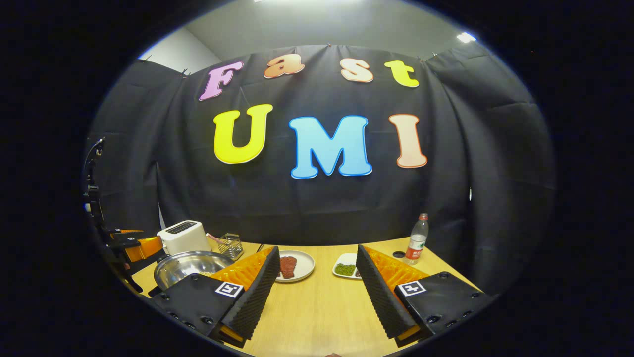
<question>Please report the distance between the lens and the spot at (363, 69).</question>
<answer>Roughly 65.7 cm from the viewpoint.</answer>
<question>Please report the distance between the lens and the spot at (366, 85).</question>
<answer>65.7 cm.</answer>
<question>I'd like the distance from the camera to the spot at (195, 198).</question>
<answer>Depth: 68.2 cm.</answer>
